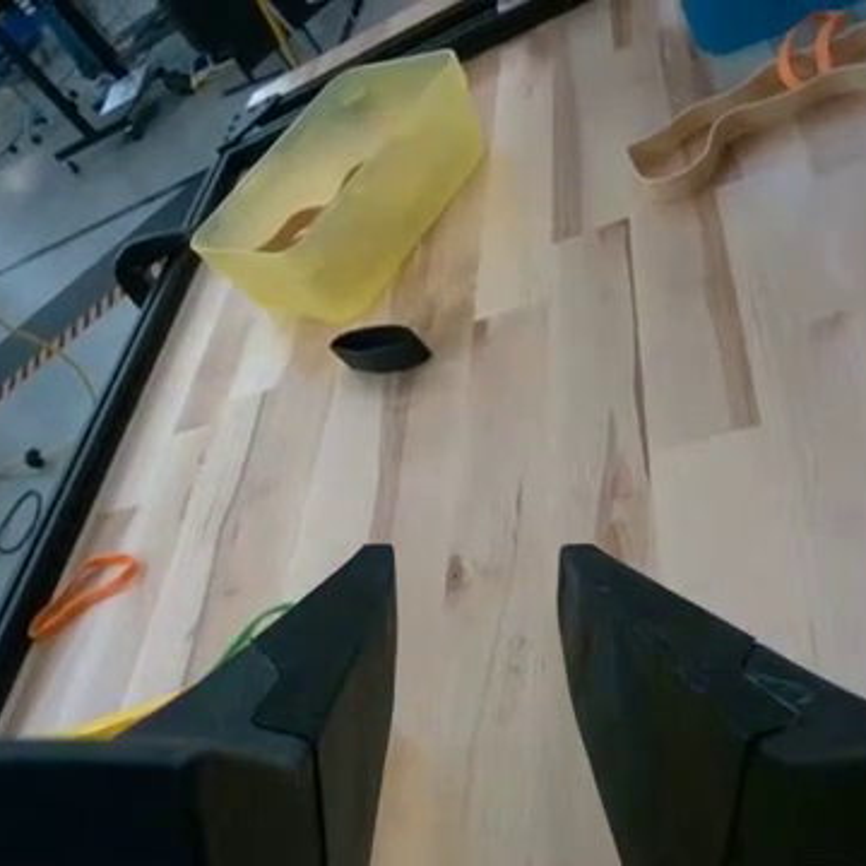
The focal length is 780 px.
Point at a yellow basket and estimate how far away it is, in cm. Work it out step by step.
Location: (318, 224)
Opposite edges: (256, 301), (458, 62)
Size in the image = √((458 − 256)² + (301 − 62)²) = 313 px
Real size ≈ 19.7 cm
Distance from the camera = focal length × real size ÷ size in the image = 780 × 19.7 ÷ 313 = 49.1 cm
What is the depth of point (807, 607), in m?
0.247
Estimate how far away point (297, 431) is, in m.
0.444
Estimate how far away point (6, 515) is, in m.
2.453
